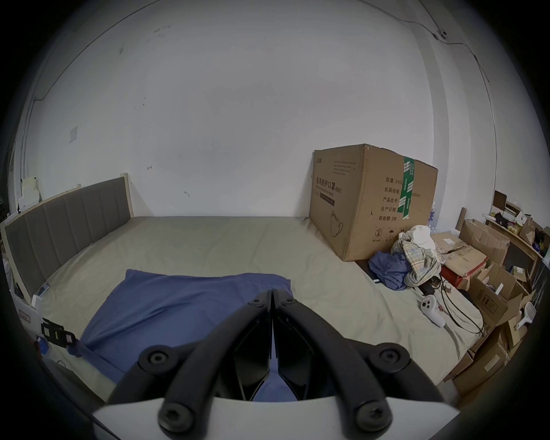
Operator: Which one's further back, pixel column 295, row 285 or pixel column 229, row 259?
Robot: Pixel column 229, row 259.
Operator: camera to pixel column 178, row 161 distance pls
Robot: 1011mm.
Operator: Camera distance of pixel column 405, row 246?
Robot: 516mm.
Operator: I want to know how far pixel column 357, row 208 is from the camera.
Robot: 588mm.
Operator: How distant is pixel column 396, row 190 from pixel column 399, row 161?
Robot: 125mm.
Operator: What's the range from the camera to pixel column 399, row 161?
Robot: 522mm.
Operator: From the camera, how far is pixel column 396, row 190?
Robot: 564mm.
